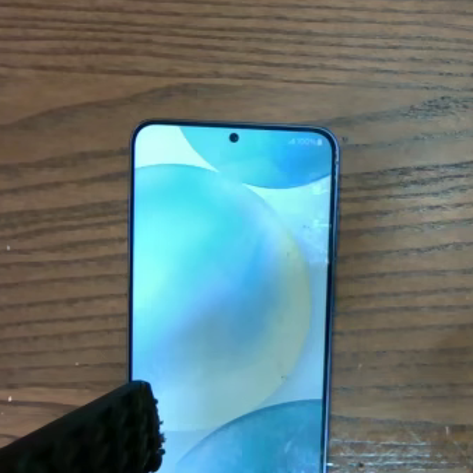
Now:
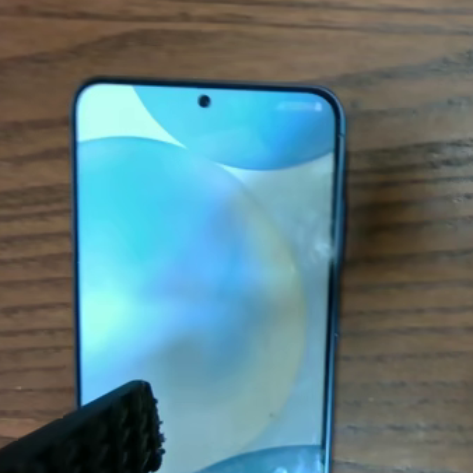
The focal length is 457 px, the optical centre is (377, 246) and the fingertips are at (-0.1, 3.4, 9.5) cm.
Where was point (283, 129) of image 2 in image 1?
[293, 158]
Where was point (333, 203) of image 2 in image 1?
[331, 213]
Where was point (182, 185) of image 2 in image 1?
[216, 200]
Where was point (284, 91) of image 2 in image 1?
[294, 131]
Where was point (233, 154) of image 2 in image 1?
[255, 177]
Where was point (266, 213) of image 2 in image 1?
[279, 221]
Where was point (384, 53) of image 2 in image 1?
[366, 102]
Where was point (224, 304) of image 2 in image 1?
[246, 291]
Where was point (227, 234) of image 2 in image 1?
[248, 237]
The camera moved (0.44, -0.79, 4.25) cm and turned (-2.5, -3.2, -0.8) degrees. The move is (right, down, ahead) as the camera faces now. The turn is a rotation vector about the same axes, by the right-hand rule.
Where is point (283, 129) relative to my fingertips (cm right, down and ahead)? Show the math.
Match in image 1: (293, 158)
Lens distortion: small
Corrected for the turn = (293, 158) rotated by (2.5, 3.2, 0.8) degrees = (320, 137)
Parallax in x = 320 - 283 = 37 px
Pixels from centre = 320 - 377 = -57 px
Depth = (focal length * move right - pixels from centre * move ahead) / parallax = (457 * 0.44 - (-57) * 4.25) / 37 = (201.08 - (-242.25)) / 37 = 443.33 / 37 = 12.0 cm
Right of the camera = (x - centre x) * depth / focal length = (283 - 377) * 12.0 / 457 = -2.5 cm
Down from the camera = (y - centre y) * depth / focal length = (129 - 246) * 12.0 / 457 = -3.1 cm
From the fingertips = (right, down, depth) - fingertips = (-2.5, -3.1, 12.0) - (-0.1, 3.4, 9.5) = (-2.4, -6.5, 2.5) cm
Between the fingers? no
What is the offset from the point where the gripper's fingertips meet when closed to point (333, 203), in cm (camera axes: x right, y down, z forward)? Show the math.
Match in image 1: (331, 213)
Lens distortion: small
Corrected for the turn = (331, 213) rotated by (2.5, 3.2, 0.8) degrees = (357, 193)
Parallax in x = 357 - 333 = 24 px
Pixels from centre = 357 - 377 = -20 px
Depth = (focal length * move right - pixels from centre * move ahead) / parallax = (457 * 0.44 - (-20) * 4.25) / 24 = (201.08 - (-85)) / 24 = 286.08 / 24 = 11.9 cm
Right of the camera = (x - centre x) * depth / focal length = (333 - 377) * 11.9 / 457 = -1.1 cm
Down from the camera = (y - centre y) * depth / focal length = (203 - 246) * 11.9 / 457 = -1.1 cm
From the fingertips = (right, down, depth) - fingertips = (-1.1, -1.1, 11.9) - (-0.1, 3.4, 9.5) = (-1.0, -4.5, 2.4) cm
Between the fingers? no
